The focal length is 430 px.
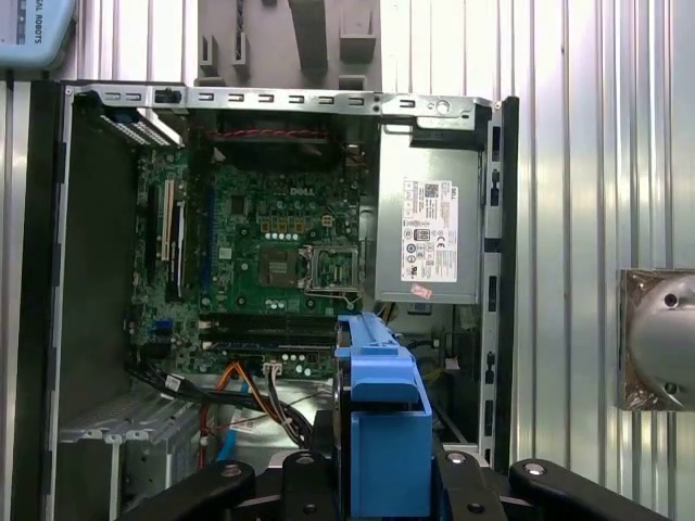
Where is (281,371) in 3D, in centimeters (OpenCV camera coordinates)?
(-6.6, 11.2, 45.5)

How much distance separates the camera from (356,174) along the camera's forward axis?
470mm

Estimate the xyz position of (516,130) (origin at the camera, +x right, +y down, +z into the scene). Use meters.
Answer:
(0.127, -0.100, 0.318)

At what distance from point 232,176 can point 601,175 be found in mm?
420

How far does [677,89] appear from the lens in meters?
0.499

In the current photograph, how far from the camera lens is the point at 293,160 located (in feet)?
1.232

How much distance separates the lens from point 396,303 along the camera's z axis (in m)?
0.475

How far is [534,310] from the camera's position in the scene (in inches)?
19.30

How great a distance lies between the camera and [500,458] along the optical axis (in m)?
0.315

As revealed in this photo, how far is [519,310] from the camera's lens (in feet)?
1.608

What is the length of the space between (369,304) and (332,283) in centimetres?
4.8

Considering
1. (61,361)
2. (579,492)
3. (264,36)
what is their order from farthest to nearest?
(264,36), (61,361), (579,492)

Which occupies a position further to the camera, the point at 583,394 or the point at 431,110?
the point at 583,394

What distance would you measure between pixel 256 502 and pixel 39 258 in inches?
11.62

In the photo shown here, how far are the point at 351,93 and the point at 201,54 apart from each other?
239mm

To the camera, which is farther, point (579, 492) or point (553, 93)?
point (553, 93)

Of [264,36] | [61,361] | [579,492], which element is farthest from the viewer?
[264,36]

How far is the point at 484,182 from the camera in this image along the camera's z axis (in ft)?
1.058

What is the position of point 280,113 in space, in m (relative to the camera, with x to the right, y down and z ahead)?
(-0.047, -0.112, 0.318)

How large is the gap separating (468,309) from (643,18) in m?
0.429

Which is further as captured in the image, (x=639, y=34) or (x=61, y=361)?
(x=639, y=34)

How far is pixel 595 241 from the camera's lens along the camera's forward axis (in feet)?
1.620

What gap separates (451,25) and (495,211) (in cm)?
29.8
